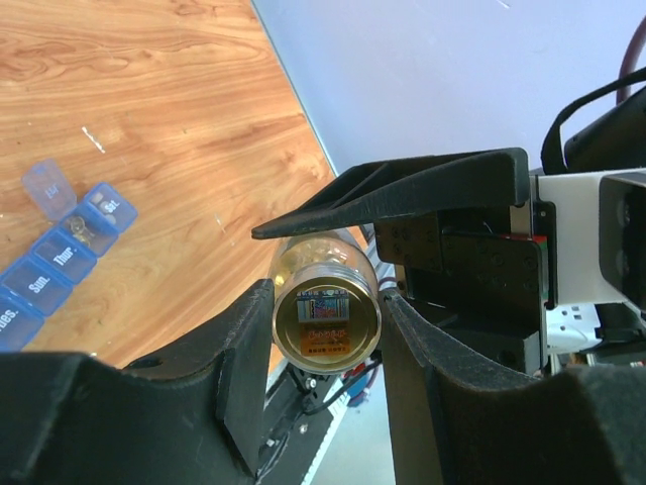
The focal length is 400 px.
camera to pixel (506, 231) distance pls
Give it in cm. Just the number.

18.1

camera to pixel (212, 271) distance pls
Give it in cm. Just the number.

41.7

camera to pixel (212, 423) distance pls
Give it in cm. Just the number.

7.3

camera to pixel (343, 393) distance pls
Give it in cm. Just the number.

54.8

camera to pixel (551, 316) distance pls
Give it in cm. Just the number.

45.3

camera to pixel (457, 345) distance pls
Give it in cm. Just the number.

9.0

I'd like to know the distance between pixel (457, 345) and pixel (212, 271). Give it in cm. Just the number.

36.0

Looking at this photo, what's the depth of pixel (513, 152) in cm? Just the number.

14.8

